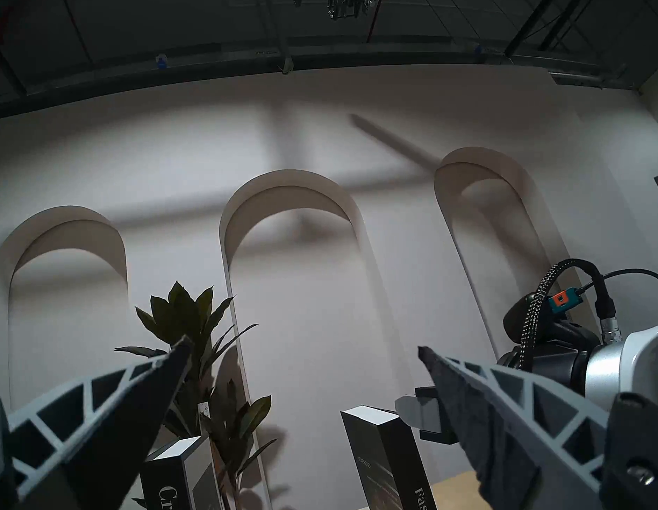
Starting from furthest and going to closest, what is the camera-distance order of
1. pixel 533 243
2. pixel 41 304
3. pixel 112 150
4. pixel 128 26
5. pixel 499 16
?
pixel 499 16, pixel 128 26, pixel 533 243, pixel 112 150, pixel 41 304

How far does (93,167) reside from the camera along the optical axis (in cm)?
178.3

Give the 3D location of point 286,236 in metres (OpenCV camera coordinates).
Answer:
(-0.254, -0.113, 2.027)

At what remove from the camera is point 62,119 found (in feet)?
6.13

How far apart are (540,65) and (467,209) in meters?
1.90

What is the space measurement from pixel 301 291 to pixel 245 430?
2.583 ft

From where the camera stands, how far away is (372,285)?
1953 mm

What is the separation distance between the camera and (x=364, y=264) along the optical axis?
79.89 inches

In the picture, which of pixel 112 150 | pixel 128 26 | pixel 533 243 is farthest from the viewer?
pixel 128 26

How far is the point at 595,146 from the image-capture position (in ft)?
8.18

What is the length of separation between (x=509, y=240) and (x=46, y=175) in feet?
9.60

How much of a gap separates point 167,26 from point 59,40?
1186mm

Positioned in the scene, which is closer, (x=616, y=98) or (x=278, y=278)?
(x=278, y=278)

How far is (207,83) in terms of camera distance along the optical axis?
212.7cm

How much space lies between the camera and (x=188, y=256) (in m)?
1.69

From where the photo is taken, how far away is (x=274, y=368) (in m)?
1.75

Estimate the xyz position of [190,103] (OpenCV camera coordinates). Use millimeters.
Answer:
(-872, -962, 2047)

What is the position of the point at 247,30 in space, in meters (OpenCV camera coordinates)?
(-0.912, -2.547, 3.601)

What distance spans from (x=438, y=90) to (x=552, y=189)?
1059mm

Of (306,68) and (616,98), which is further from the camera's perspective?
(616,98)

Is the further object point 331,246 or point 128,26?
point 128,26

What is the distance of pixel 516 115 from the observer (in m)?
2.45

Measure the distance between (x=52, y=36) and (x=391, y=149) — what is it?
3.74m
